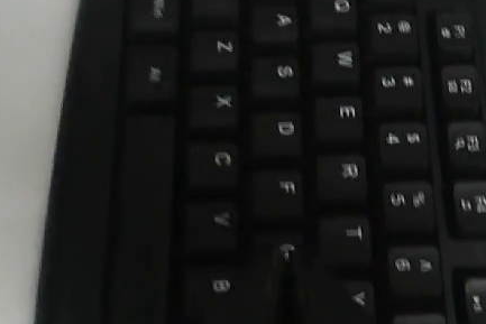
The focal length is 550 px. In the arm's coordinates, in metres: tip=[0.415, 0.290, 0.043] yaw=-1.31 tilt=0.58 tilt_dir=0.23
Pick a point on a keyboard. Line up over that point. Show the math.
Keyboard: pixel (282, 73)
Spot straight below the gripper: (280, 306)
Error right in the image ≈ 0.000 m
Error up in the image ≈ 0.069 m
Image right, in the arm's axes = (cos(yaw), sin(yaw)) = (cos(-1.31), sin(-1.31)) = (0.258, -0.966)
Image up, in the arm's axes = (-sin(yaw), cos(yaw)) = (0.966, 0.258)
Move = error right · image right + error up · image up = 0.000 · (0.258, -0.966) + 0.069 · (0.966, 0.258) = (0.067, 0.018) m
Goal = tip + move = (0.415, 0.290) + (0.067, 0.018) = (0.482, 0.308) m
Distance to move = √(0.067² + 0.018²) = 0.069 m
Already lined up (within 0.02 m)? 0.069 ≥ 0.02, so no
